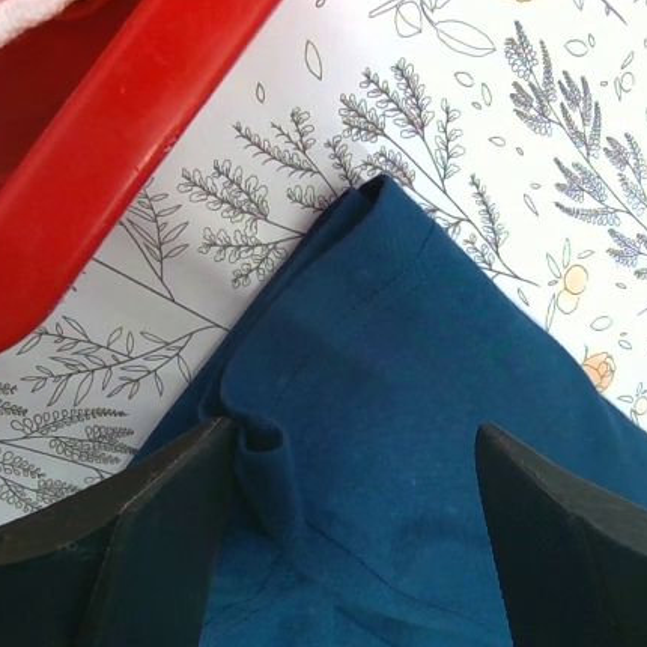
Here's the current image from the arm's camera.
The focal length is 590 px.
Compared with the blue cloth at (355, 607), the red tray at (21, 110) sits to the left in the photo.
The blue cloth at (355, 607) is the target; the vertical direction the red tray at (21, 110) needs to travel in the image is down.
